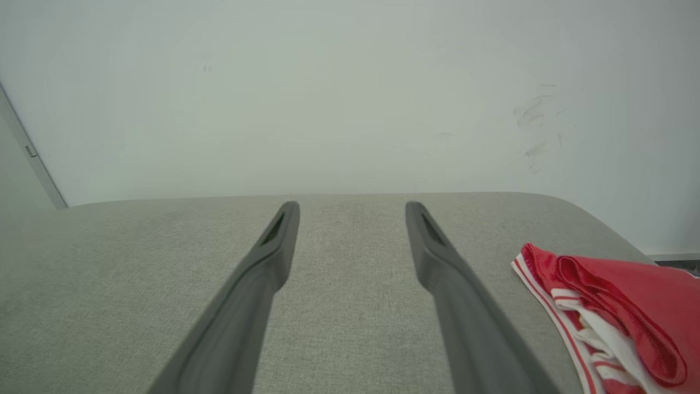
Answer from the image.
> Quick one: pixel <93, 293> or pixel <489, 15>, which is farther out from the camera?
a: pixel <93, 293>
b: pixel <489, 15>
b
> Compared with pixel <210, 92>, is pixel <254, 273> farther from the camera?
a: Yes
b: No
b
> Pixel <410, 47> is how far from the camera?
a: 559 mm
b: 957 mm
a
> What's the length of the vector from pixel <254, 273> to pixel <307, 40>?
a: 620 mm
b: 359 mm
a
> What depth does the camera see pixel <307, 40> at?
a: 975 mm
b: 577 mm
b
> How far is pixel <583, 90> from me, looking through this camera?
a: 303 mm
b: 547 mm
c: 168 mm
b
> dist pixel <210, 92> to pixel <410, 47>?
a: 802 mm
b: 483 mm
b
